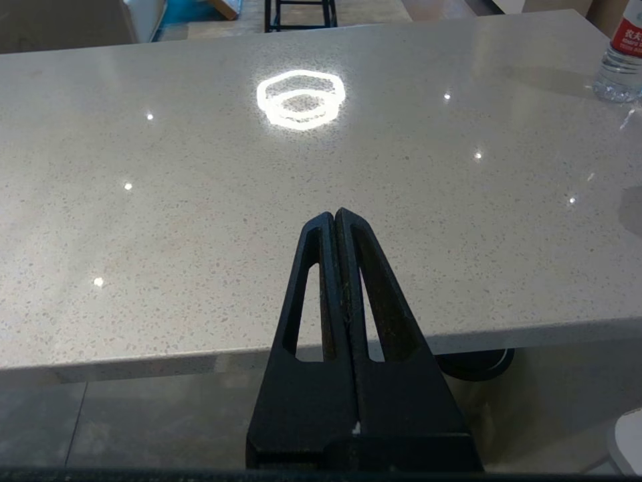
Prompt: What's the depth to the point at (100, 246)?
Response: The camera is 411 mm from the point at (100, 246).

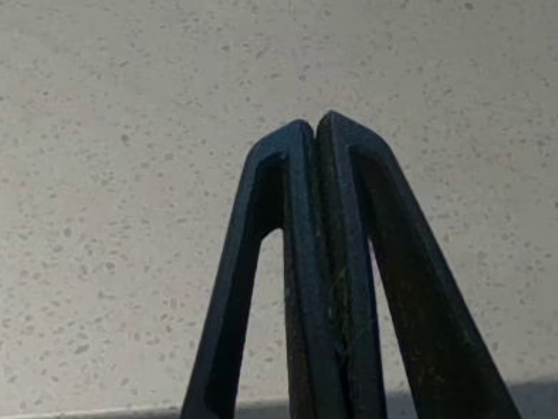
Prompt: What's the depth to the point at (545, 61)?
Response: The camera is 462 mm from the point at (545, 61).

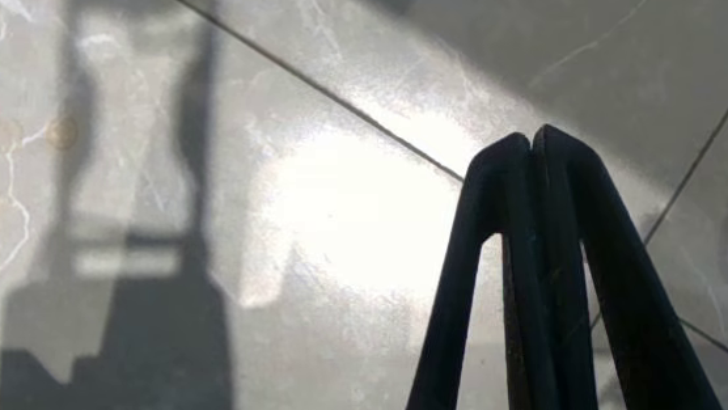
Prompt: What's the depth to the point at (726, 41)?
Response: The camera is 579 mm from the point at (726, 41).

